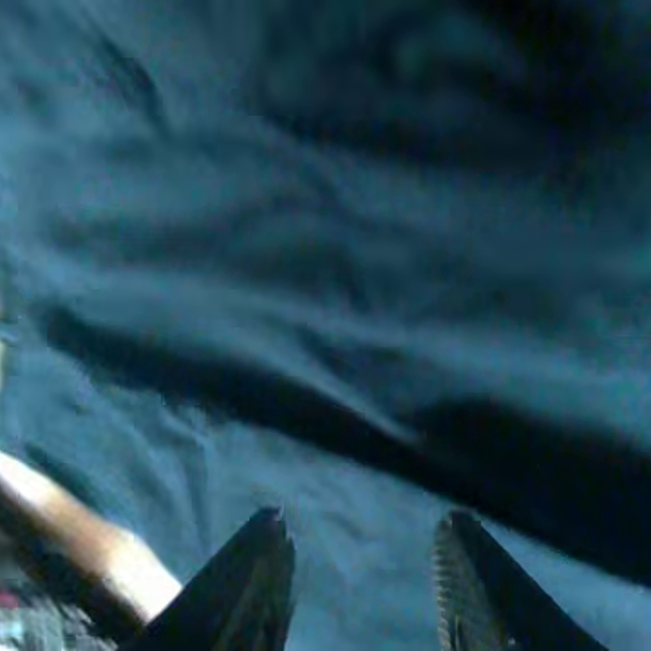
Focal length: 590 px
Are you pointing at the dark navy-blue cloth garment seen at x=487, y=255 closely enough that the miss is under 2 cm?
No
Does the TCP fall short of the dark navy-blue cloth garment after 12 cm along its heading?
No
